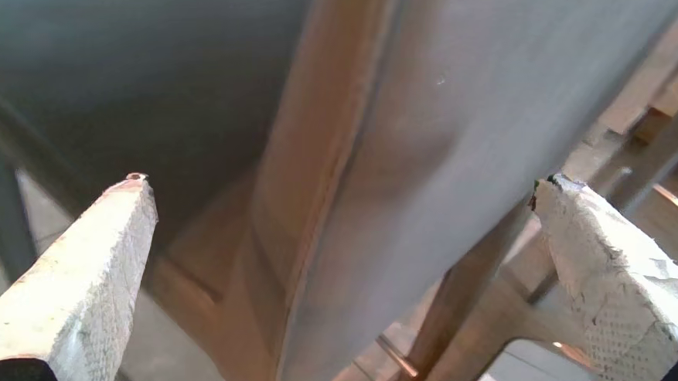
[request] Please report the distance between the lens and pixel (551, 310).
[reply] About 102.8 centimetres from the camera.
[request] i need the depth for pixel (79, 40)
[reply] I'd say 36.4 centimetres.
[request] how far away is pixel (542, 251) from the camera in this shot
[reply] Depth: 115.3 centimetres.
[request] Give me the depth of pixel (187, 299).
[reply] Pixel (187, 299) sits about 24.1 centimetres away.
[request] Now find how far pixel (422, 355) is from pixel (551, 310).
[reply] It's about 46.3 centimetres.
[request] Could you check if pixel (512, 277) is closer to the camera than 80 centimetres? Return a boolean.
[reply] false
